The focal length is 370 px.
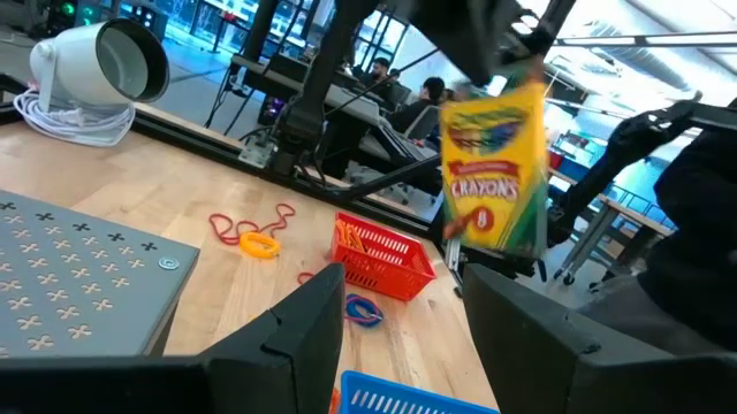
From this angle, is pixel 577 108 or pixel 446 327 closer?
pixel 446 327

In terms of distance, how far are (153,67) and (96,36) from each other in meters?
0.090

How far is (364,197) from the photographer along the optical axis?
2.690 ft

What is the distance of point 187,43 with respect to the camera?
398.3 centimetres

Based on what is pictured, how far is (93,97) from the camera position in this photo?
522 mm

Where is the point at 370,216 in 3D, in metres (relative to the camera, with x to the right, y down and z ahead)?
(-0.002, 0.011, 0.787)

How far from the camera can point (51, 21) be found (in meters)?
3.618

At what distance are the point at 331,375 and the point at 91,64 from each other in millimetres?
590

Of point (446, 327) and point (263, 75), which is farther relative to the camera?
point (263, 75)

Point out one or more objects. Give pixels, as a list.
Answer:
- yellow crayon packet [498, 167]

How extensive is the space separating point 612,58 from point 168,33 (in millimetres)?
4739

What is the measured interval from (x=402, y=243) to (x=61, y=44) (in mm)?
557

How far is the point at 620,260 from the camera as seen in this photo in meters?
3.558

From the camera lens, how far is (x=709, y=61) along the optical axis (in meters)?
3.543

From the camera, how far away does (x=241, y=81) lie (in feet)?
3.674

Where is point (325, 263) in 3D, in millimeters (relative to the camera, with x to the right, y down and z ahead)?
(-66, 76, 540)

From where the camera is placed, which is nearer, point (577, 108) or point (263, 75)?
point (263, 75)

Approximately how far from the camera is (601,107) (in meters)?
4.071
